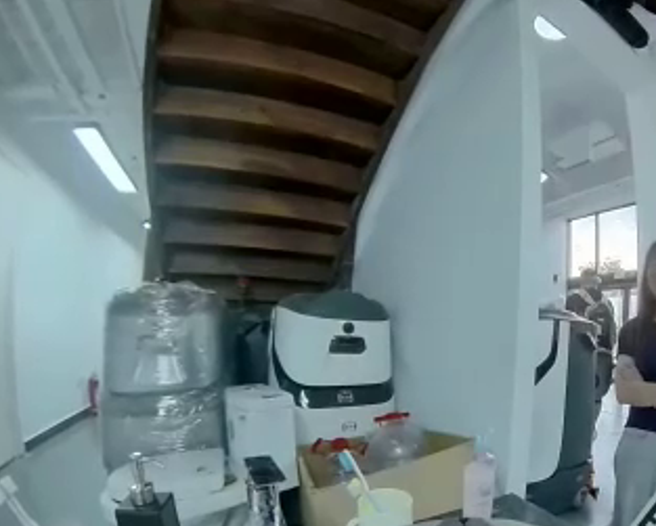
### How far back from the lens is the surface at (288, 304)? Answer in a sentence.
Measured from the camera, the surface at (288, 304) is 149cm away.

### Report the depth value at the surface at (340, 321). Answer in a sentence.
Seen from the camera, the surface at (340, 321) lies at a depth of 138cm.

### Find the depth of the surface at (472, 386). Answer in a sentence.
The camera is separated from the surface at (472, 386) by 96cm.

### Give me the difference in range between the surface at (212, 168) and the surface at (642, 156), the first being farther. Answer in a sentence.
Relative to the surface at (642, 156), the surface at (212, 168) is further back by 77cm.

